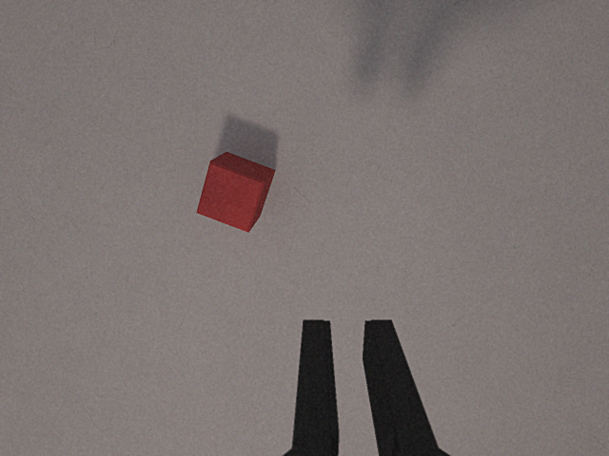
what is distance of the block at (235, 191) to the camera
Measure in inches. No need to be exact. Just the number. 8
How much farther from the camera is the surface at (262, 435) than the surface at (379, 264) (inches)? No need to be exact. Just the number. 2
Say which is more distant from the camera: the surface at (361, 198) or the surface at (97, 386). surface at (97, 386)
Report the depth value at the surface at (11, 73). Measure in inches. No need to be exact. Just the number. 9
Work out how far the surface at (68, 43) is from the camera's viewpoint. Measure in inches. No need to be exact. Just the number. 8
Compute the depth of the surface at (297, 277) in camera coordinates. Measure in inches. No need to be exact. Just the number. 10
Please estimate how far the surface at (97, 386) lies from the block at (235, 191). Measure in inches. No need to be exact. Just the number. 8
